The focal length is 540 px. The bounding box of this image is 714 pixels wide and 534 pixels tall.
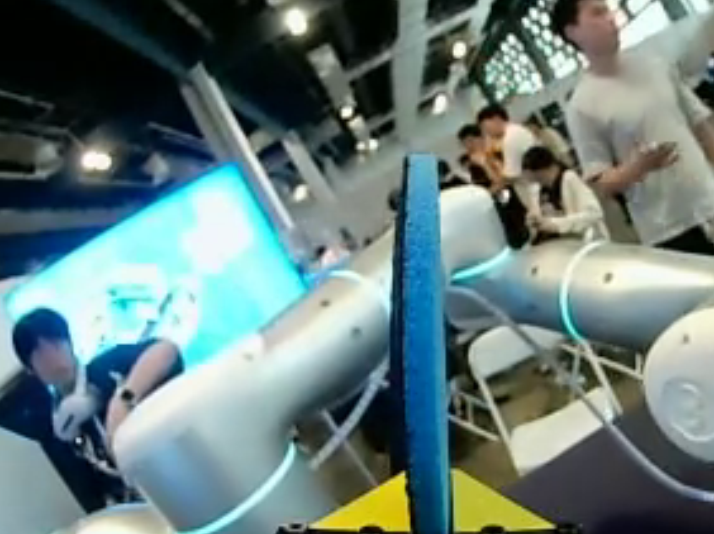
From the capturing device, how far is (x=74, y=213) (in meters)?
6.058

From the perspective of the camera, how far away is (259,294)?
6.370 ft

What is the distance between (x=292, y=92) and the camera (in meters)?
7.199

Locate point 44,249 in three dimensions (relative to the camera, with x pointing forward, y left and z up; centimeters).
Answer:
(562.3, 378.1, 22.6)

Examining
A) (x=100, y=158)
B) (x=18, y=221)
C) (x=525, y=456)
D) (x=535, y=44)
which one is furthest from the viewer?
(x=535, y=44)

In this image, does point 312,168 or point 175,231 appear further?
point 312,168

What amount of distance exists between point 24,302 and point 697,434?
2041 mm

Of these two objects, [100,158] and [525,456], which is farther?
[100,158]

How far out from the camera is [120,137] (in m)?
5.963

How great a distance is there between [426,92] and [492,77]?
985 mm

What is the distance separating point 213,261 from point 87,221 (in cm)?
526.5

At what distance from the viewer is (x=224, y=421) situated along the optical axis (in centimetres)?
37.7

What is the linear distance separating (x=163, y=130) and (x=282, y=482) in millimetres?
6787

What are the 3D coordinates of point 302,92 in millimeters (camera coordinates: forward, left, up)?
(7253, 814, 2456)

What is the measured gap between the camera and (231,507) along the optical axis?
1.174 feet

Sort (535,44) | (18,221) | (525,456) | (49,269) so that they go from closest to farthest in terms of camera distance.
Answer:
(525,456) < (49,269) < (18,221) < (535,44)

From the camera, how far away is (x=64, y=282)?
1751mm

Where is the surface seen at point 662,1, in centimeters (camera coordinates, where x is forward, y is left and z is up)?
(571.5, -399.0, 368.9)

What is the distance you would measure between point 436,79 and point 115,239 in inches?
249.36

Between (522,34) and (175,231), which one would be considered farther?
(522,34)

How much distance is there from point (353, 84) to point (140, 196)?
10.882 feet

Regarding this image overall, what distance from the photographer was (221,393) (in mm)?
389

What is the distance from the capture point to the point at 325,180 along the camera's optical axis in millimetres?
7080
